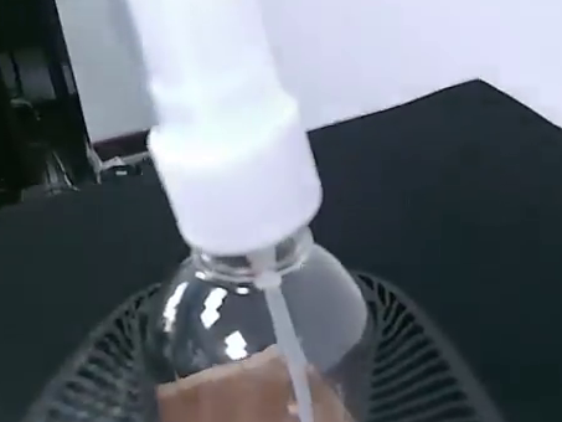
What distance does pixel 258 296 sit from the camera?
9.9 centimetres

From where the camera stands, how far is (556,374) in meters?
0.246

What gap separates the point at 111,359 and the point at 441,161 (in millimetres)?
313

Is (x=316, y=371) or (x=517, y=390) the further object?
(x=517, y=390)

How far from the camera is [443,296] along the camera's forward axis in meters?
0.289

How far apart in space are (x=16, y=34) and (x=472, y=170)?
1.697m

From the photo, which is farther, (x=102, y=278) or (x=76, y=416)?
(x=102, y=278)

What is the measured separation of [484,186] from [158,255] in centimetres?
20.5

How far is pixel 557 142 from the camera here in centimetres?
38.5

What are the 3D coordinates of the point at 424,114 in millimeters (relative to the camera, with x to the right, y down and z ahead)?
(109, -73, 422)

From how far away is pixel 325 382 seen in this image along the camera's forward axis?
0.101 metres

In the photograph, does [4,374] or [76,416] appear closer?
[76,416]

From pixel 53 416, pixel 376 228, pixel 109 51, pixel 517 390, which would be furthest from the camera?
pixel 109 51

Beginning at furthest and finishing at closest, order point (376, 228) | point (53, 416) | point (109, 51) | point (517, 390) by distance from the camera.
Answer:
point (109, 51), point (376, 228), point (517, 390), point (53, 416)

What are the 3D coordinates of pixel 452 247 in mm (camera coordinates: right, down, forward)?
(97, 21, 315)

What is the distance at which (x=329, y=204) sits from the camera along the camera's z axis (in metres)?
0.348

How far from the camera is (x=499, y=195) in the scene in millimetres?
346

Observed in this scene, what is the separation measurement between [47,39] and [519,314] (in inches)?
70.34

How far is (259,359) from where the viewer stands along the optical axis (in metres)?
0.099

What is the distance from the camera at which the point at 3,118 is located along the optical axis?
5.306 feet

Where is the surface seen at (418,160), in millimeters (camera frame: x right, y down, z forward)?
(93, -34, 377)

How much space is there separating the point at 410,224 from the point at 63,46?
5.598 feet

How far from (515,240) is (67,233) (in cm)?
26.0
